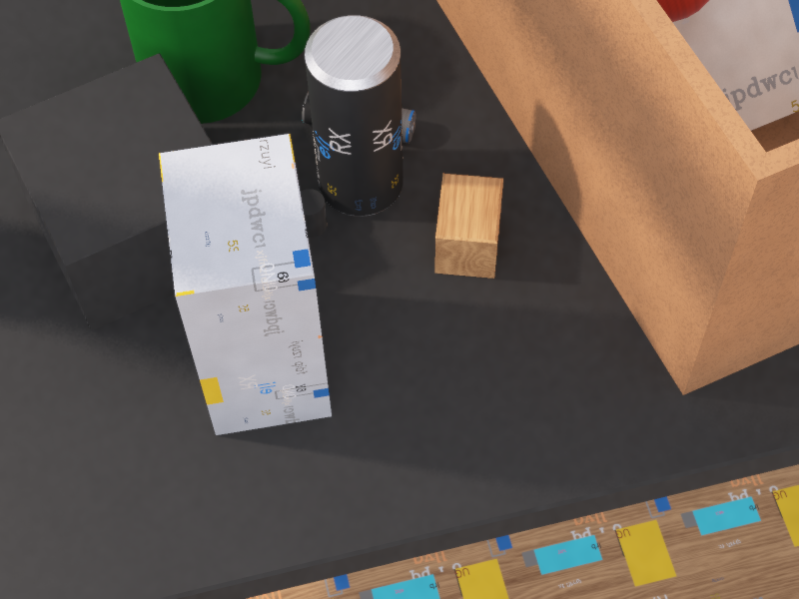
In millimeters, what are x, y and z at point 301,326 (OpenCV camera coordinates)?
(-50, 14, 758)

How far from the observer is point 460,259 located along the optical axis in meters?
0.883

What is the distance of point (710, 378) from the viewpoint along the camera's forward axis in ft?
2.810

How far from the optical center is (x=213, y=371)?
2.568 ft

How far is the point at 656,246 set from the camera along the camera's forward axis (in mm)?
810

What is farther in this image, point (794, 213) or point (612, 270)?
point (612, 270)

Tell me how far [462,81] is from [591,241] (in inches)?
5.86

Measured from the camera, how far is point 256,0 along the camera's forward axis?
1010mm

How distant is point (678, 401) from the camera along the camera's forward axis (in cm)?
85.7

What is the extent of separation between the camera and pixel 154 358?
875 millimetres

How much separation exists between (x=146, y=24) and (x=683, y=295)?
353 millimetres

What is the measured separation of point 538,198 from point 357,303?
0.135m

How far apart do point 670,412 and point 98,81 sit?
388mm

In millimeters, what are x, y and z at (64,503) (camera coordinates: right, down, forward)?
(-187, 114, 831)

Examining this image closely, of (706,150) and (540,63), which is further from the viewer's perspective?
(540,63)

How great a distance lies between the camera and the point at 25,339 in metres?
0.883

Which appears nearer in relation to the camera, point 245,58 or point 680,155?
point 680,155
